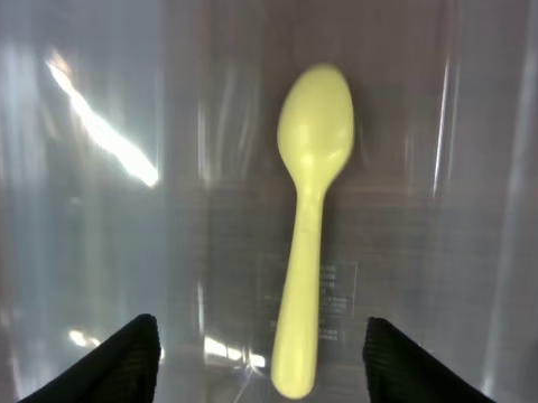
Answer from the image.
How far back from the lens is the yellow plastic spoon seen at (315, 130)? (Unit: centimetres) 14.8 centimetres
